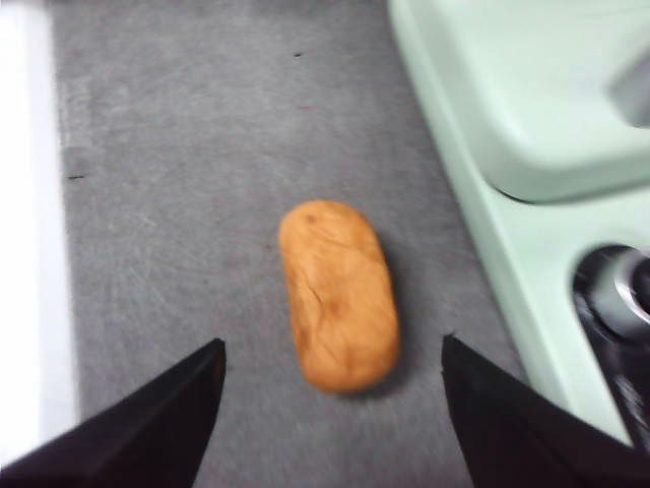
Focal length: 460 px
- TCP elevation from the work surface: 12 centimetres.
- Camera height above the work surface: 24 centimetres.
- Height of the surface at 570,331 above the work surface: 6 centimetres.
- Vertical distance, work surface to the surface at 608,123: 9 centimetres.
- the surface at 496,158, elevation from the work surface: 7 centimetres.
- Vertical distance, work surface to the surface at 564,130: 9 centimetres.
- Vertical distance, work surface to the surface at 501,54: 9 centimetres.
